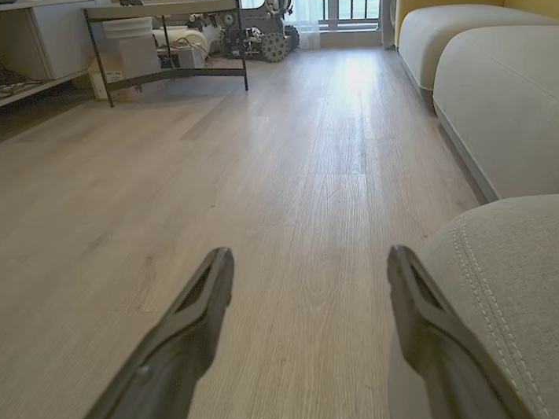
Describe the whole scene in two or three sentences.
A room with a light wood-look floor is seen from low down, with two dark gripper fingers reaching in from the bottom. Pale upholstered seating lines the right side, while a table with thin dark legs and a white bin-like container stand at the back left. Near a bright window at the far end is a machine with chunky wheels or tracks.
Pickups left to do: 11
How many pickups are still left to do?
11 pickups
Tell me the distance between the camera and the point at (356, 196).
1059 mm
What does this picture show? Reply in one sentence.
It shows a low view across a wood-look floor, with two gripper fingers in front, pale upholstered seating on the right and a thin-legged table in the background.
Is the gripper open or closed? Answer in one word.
Open
